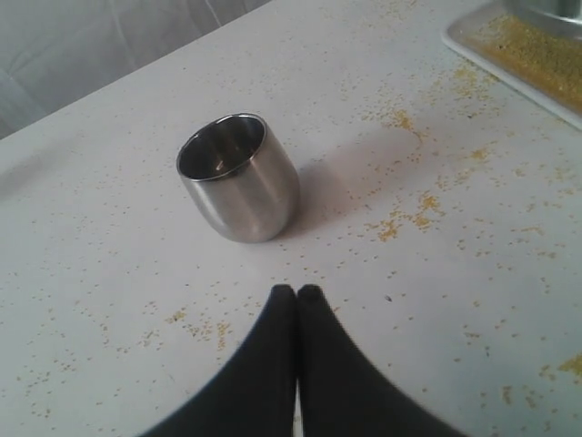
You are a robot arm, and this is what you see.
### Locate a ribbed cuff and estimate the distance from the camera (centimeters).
I can't find the ribbed cuff in this picture.

### How far does point (454, 79) lie from the point of view of this shot? I need it in centimeters. Answer in a sentence.
The distance from the camera to point (454, 79) is 38.7 cm.

### What's the depth of point (564, 343) in this frame? I need it in centimeters. Answer in a sentence.
The distance between the lens and point (564, 343) is 21.3 cm.

### Checking: how far is point (278, 192) from the steel cup located at (238, 178)? I need it in centimeters. Answer in a sentence.
Point (278, 192) and the steel cup located at (238, 178) sit about 3.4 cm from each other.

